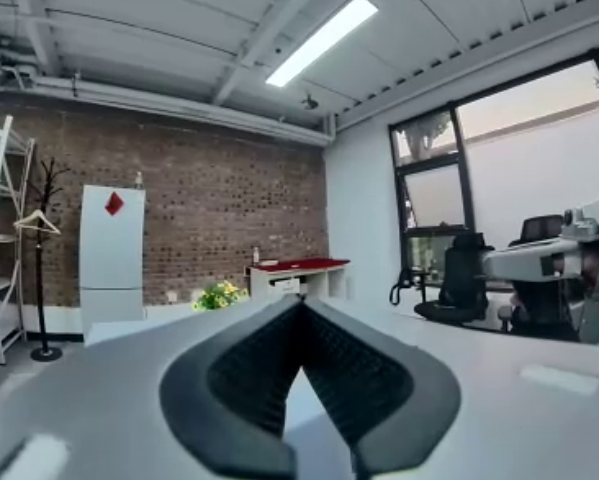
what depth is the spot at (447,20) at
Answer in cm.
141.0 centimeters.
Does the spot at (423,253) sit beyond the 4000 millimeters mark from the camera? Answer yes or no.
No
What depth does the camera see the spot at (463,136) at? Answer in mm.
Roughly 2425 millimeters.
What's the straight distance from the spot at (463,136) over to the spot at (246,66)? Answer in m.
Somewhere around 2.602 meters.
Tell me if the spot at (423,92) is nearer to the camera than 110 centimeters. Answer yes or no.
No
